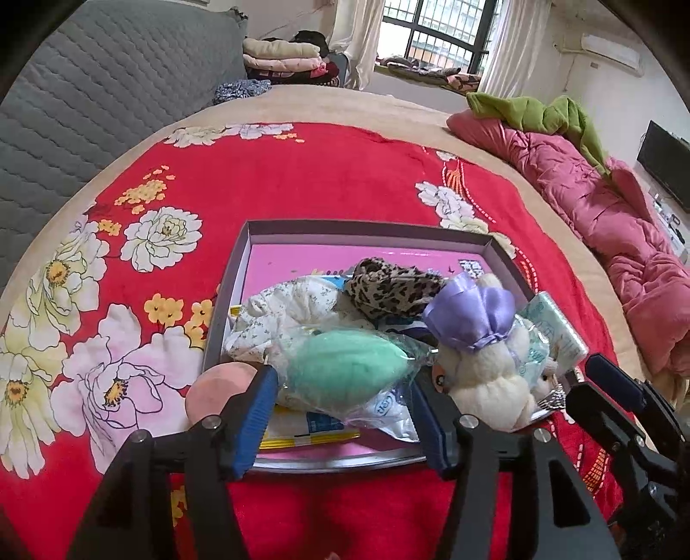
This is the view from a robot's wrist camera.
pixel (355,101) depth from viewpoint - 96 cm
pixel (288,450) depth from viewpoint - 14 cm
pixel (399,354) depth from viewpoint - 11 cm
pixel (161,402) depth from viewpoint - 14 cm
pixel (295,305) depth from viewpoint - 18 cm
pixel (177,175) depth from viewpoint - 33 cm
